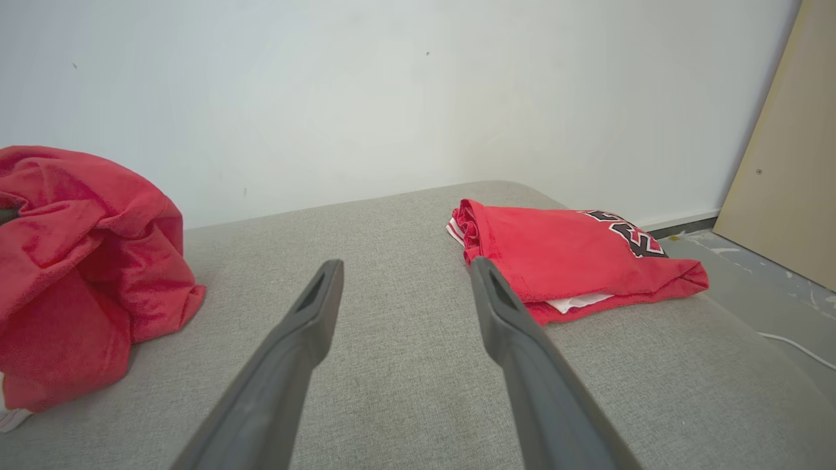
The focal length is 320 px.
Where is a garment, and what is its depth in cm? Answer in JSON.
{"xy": [78, 261], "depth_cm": 19.9}
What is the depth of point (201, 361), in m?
0.237
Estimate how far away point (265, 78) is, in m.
0.528
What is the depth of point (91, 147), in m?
0.511
